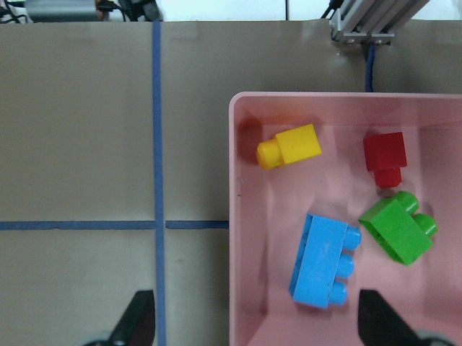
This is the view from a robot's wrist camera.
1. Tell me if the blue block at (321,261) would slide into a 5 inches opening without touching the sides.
Yes.
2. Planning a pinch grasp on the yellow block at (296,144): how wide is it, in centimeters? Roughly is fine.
About 3 centimeters.
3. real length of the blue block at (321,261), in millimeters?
About 92 millimeters.
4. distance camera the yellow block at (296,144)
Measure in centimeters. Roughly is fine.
About 35 centimeters.
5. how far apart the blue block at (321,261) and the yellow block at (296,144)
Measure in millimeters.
About 126 millimeters.
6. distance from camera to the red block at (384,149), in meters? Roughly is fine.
About 0.36 meters.
